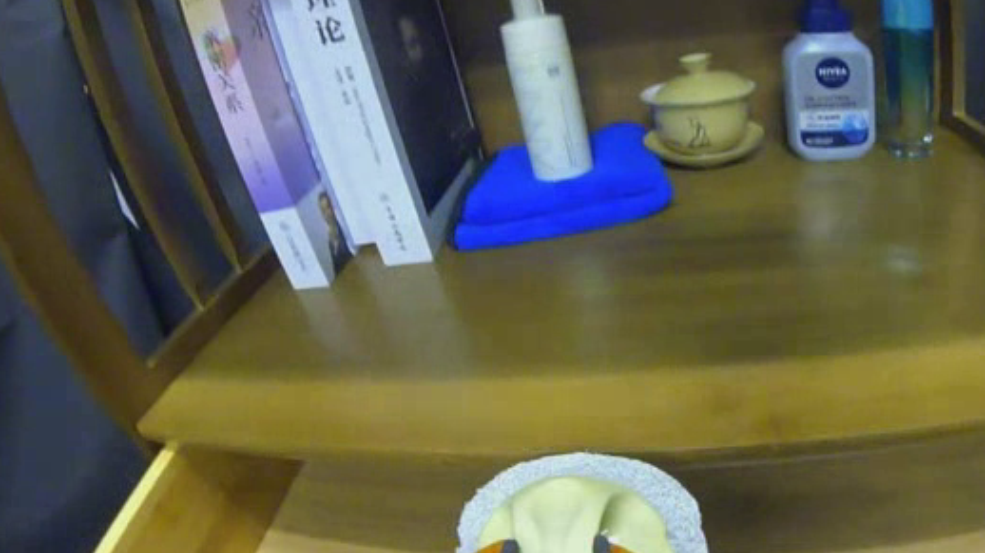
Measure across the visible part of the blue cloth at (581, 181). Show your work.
Actual size ≈ 12.6 cm
Opposite edges: (463, 209), (660, 163)
Apparent size = √((660 - 463)² + (209 - 163)²) = 202 px
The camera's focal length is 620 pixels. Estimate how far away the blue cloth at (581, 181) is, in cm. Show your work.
Distance = focal length × actual size / apparent size = 620 × 12.6 / 202 = 38.7 cm
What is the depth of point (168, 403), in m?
0.286
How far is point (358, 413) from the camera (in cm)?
26.0
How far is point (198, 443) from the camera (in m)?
0.263
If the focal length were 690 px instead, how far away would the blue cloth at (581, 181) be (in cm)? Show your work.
Distance = focal length × actual size / apparent size = 690 × 12.6 / 202 = 43.0 cm
